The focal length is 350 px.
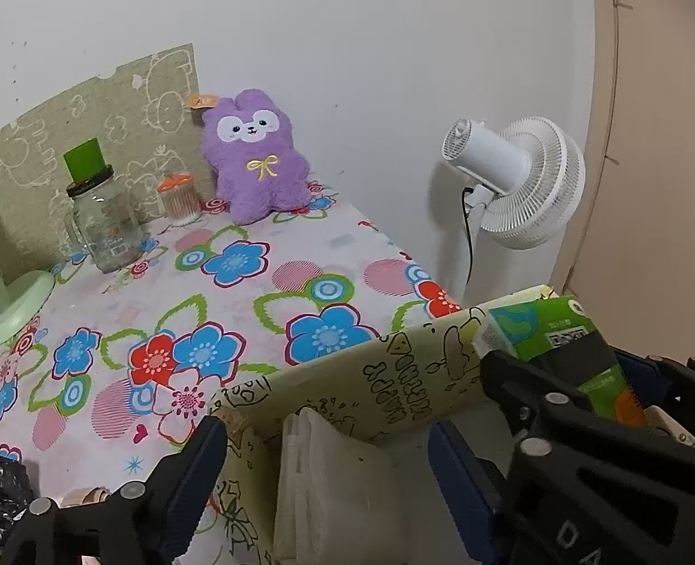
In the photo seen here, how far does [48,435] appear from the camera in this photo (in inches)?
8.10

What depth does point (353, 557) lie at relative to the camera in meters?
0.104

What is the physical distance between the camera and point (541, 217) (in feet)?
1.749

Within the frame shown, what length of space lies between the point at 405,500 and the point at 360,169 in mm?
607

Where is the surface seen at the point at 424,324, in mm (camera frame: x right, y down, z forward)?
(36, 19, 160)

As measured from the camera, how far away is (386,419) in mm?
178

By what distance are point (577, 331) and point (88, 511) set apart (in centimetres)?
17.4

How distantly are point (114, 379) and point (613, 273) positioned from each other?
123.6 cm

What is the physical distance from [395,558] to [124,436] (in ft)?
0.724

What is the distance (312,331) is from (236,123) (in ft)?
1.107

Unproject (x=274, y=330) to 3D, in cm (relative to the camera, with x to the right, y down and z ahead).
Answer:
(-6.5, 4.2, 30.0)

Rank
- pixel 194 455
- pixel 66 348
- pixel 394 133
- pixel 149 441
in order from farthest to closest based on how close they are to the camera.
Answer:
pixel 394 133 → pixel 66 348 → pixel 149 441 → pixel 194 455

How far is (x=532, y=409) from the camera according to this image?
0.283 feet

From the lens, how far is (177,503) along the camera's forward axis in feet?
0.203

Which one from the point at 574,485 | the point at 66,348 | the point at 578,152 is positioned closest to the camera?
the point at 574,485

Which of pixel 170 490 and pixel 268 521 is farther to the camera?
pixel 268 521

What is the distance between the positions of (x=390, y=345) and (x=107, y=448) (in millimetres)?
238

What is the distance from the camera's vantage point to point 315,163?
24.42 inches

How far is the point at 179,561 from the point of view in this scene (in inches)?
5.61

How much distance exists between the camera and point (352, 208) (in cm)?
47.8

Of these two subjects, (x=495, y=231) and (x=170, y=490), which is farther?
(x=495, y=231)

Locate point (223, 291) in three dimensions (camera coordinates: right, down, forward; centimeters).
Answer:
(-12.9, 0.7, 34.8)
